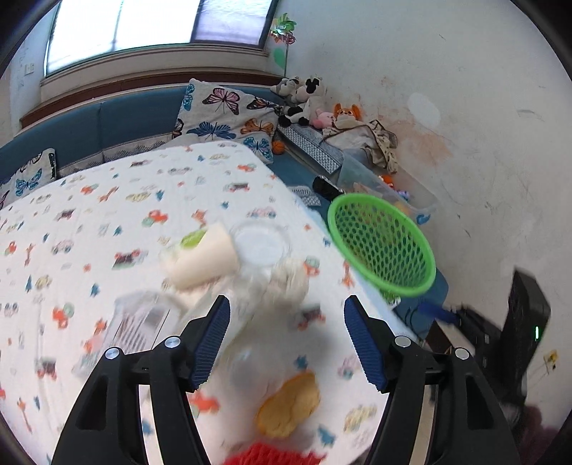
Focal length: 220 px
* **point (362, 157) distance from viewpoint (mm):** 943
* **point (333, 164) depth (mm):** 1031
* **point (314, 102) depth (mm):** 1128
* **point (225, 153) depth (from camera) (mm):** 511
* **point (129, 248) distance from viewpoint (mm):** 268
